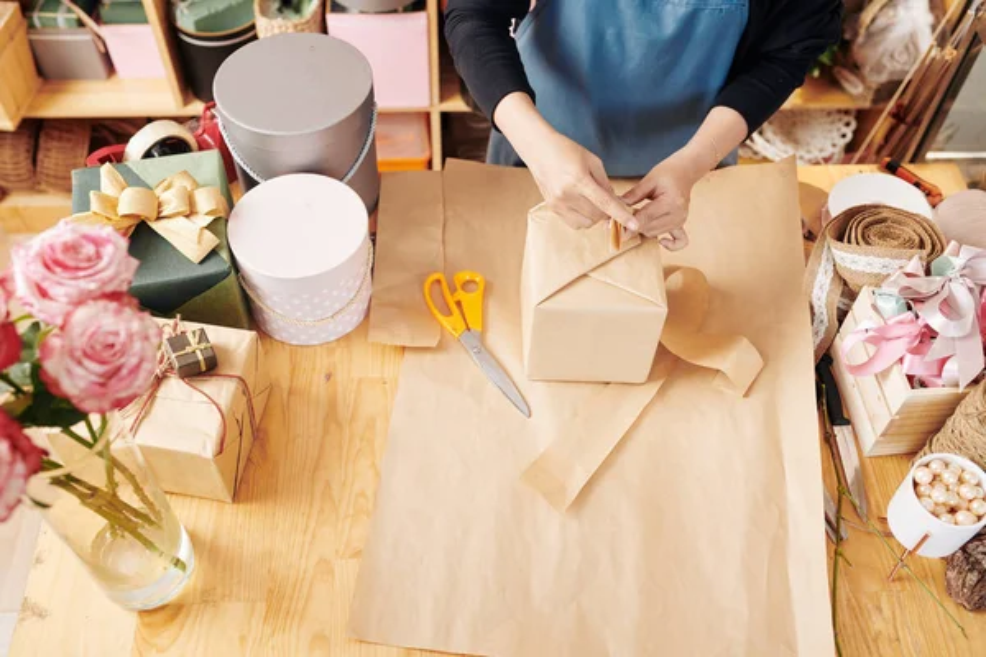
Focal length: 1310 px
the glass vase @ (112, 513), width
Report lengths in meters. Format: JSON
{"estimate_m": 0.11}
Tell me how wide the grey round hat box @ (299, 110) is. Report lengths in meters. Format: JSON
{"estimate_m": 0.21}
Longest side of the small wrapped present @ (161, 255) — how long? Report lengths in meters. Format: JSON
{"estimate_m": 0.22}
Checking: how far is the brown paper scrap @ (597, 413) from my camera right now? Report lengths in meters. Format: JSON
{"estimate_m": 1.50}
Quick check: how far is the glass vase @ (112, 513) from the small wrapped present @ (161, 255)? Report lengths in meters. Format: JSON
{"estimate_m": 0.30}
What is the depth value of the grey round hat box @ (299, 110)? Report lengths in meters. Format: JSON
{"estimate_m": 1.51}
